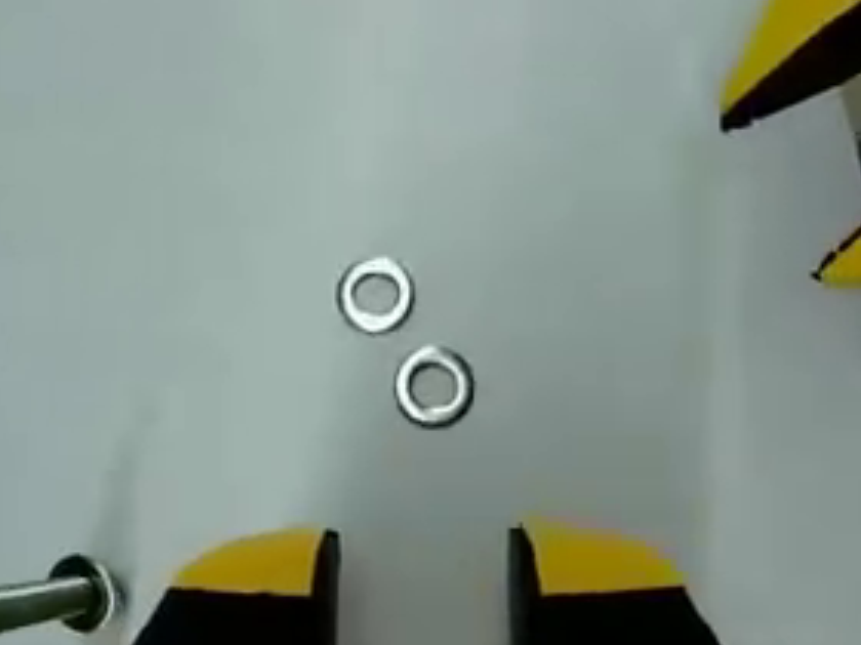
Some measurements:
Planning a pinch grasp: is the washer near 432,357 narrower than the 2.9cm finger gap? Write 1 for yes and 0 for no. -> 1
